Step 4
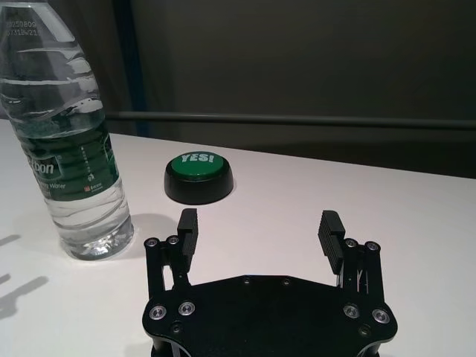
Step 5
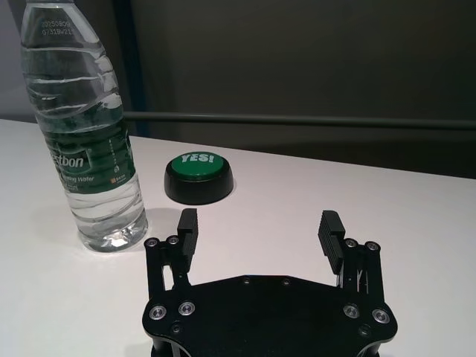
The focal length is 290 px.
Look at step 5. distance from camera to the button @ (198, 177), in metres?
The button @ (198, 177) sits about 0.355 m away.
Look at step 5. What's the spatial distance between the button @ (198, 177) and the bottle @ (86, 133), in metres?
It comes to 0.152 m.
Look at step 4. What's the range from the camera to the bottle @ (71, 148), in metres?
I'd estimate 0.220 m.
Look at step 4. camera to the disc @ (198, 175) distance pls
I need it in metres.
The disc @ (198, 175) sits about 0.355 m away.
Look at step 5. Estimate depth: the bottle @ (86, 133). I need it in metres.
Looks like 0.223 m.
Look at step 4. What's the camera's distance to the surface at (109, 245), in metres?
The surface at (109, 245) sits about 0.283 m away.
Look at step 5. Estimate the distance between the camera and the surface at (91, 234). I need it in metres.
Roughly 0.277 m.
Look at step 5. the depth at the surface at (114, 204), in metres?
Estimated at 0.266 m.
